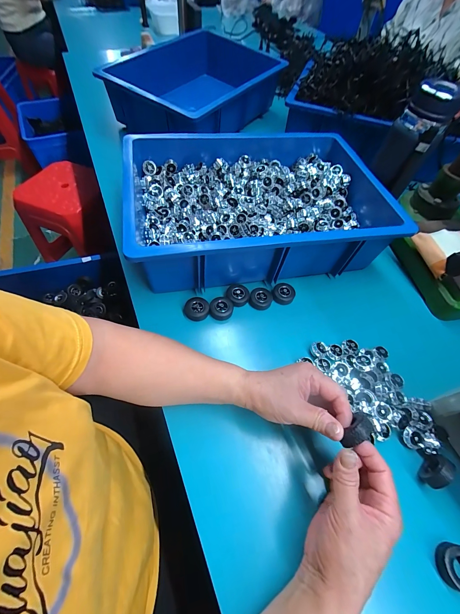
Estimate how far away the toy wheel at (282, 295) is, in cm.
43.8
